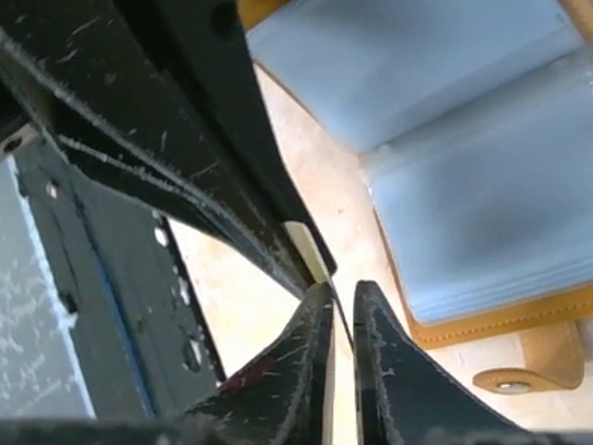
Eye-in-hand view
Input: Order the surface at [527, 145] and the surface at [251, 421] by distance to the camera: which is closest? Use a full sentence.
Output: In the depth comparison of the surface at [527, 145] and the surface at [251, 421], the closer one is the surface at [251, 421].
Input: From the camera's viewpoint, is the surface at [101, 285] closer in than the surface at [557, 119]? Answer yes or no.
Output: No
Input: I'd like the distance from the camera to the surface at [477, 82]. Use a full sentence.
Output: The surface at [477, 82] appears at a camera distance of 20.4 centimetres.
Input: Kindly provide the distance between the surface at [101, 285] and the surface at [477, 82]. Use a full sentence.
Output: The estimated distance from the surface at [477, 82] to the surface at [101, 285] is 26.7 centimetres.
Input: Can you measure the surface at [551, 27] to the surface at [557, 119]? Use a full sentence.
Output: The surface at [557, 119] lies at a distance from the surface at [551, 27] of about 2.8 centimetres.
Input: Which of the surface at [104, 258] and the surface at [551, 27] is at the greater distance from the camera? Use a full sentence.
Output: Of the surface at [104, 258] and the surface at [551, 27], the more remote from the camera is the surface at [104, 258].
